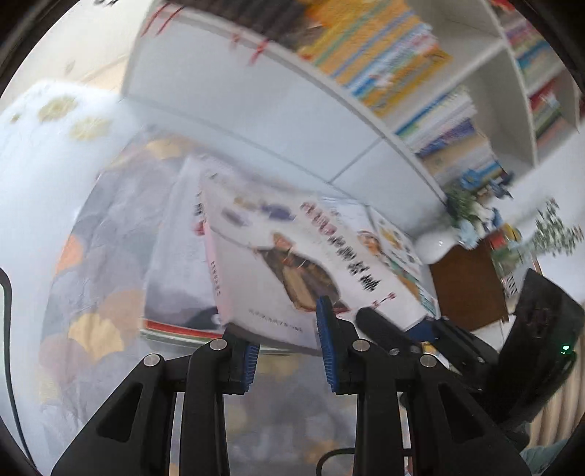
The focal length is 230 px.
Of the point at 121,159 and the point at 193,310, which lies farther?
the point at 121,159

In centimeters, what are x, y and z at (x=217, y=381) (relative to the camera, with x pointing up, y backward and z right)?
(-4.5, -6.1, -2.4)

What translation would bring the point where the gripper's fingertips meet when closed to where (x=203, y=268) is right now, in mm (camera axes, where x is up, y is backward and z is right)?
(13, -52, -75)

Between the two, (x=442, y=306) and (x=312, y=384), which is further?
(x=442, y=306)

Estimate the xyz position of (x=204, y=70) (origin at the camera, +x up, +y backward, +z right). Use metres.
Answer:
(0.268, -0.252, -0.134)

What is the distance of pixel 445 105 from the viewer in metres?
0.329

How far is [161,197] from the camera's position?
0.226 meters

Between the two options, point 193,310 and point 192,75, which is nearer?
point 193,310

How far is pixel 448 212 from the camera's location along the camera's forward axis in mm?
533

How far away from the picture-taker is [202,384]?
0.184 feet

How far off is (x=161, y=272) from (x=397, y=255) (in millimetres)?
521

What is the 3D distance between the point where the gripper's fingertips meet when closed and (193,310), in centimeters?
8.4

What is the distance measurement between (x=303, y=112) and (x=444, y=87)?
0.306 metres

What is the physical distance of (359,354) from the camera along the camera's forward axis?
2.83 inches

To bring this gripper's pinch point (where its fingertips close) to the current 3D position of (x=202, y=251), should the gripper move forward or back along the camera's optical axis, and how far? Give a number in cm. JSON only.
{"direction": "forward", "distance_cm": 6.0}

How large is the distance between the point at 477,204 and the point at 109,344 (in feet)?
2.576

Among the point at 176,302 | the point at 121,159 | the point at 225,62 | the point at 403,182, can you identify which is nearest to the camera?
the point at 176,302

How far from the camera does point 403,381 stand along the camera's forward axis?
6.0 centimetres

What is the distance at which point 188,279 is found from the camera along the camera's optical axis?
16.9 cm

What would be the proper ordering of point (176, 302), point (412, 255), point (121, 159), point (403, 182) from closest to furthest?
point (176, 302)
point (121, 159)
point (403, 182)
point (412, 255)

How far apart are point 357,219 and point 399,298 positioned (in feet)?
1.109

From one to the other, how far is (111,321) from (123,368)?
4.2cm

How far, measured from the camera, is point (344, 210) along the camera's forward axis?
0.465m

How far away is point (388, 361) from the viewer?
0.221 ft

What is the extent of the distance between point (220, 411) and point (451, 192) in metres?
0.695

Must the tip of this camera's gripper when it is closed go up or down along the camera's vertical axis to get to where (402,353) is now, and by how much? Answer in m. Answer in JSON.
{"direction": "down", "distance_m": 0.033}

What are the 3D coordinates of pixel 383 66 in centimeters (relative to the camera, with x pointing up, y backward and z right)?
(31.8, -28.5, 16.8)
